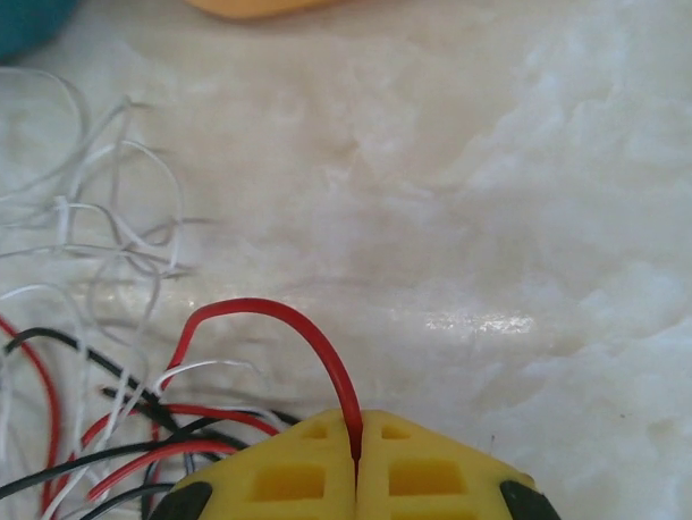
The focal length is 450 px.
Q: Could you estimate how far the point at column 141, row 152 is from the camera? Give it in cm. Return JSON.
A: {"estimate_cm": 18.0}
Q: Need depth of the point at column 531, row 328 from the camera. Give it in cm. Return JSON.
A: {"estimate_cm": 17.6}
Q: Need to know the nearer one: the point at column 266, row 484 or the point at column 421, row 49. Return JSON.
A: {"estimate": "point at column 266, row 484"}
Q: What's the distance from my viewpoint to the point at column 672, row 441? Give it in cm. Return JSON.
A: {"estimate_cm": 17.3}
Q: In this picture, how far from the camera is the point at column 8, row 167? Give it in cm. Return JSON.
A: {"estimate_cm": 18.1}
